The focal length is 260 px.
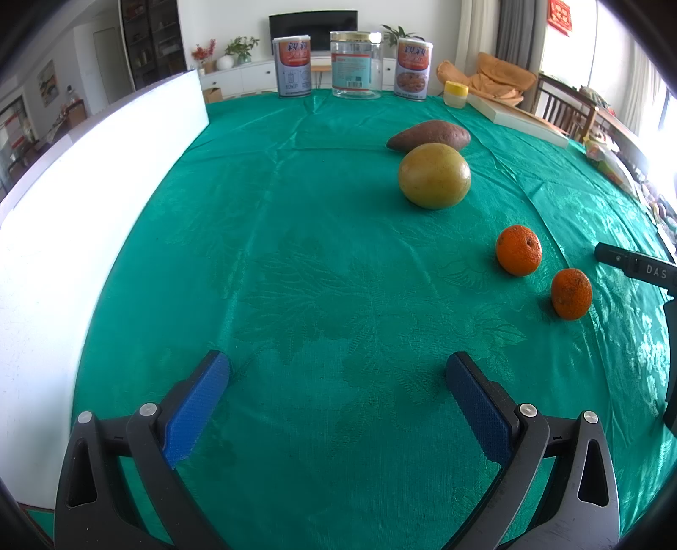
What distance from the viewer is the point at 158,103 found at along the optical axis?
18.1cm

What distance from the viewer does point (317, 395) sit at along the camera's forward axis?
0.10 metres

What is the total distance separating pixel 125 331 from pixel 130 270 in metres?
0.05

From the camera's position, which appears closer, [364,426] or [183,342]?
[364,426]

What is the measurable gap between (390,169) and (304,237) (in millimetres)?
109

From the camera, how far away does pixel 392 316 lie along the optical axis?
0.418 feet

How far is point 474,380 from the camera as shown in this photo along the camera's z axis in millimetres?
81

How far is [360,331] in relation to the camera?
0.12m

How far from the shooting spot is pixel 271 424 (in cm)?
9.7

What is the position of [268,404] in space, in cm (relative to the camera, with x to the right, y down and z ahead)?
(-2.9, 5.4, 10.2)

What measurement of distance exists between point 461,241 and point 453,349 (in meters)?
0.08

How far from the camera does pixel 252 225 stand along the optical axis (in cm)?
16.9

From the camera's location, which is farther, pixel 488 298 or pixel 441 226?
pixel 441 226

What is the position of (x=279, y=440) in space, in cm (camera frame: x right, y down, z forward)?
(-2.3, 6.7, 9.3)

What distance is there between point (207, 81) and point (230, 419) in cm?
310.9

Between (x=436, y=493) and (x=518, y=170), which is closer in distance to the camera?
(x=436, y=493)

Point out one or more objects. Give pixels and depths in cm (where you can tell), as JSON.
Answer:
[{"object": "green tablecloth", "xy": [296, 254], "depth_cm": 15.2}, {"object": "white board", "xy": [64, 203]}, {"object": "brown sweet potato", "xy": [428, 136], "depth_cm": 20.5}, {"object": "yellow-green round fruit", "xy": [434, 174], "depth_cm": 15.0}, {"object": "clear jar", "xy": [356, 64]}]

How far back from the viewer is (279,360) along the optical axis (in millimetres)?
115
